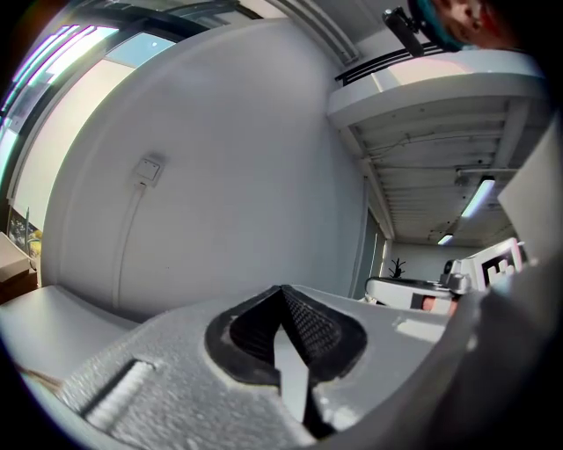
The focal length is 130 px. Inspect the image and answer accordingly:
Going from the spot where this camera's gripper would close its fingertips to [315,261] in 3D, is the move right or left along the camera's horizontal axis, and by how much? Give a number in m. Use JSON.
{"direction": "right", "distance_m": 0.239}

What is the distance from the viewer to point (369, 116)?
2.743ft

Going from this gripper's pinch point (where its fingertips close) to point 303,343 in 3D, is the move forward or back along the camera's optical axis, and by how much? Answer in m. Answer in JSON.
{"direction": "back", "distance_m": 0.041}

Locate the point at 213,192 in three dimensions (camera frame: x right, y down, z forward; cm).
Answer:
(-26.3, -11.9, 48.2)

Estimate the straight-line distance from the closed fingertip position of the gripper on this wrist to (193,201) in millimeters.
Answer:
480

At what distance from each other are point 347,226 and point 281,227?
892 mm

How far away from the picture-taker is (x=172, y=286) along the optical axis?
37.3 centimetres

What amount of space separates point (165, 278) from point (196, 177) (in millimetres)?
387

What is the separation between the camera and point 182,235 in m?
0.411

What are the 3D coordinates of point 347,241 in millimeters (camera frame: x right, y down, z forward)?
(695, 197, 1276)

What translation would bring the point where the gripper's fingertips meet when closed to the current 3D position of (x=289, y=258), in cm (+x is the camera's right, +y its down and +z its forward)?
(4.6, 15.6, 63.0)

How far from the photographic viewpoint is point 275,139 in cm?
66.5

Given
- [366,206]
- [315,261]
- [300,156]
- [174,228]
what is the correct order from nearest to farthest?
[174,228] < [300,156] < [315,261] < [366,206]

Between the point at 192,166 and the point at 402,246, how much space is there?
590.1 centimetres

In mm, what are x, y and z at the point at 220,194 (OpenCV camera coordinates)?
(-240, -111, 500)

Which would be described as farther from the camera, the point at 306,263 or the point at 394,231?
the point at 394,231

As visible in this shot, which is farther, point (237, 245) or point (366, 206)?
point (366, 206)

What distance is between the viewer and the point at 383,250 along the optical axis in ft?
12.524

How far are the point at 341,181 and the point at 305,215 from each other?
0.654 m

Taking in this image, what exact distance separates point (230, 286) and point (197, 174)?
1.542ft

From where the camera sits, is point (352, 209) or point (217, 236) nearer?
point (217, 236)

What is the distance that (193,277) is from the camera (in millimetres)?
426

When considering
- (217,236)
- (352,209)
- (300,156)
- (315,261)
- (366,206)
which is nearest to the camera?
(217,236)

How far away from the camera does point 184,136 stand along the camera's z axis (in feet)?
1.284

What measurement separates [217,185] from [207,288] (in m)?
0.411

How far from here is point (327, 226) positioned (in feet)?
3.284

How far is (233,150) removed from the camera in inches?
20.66
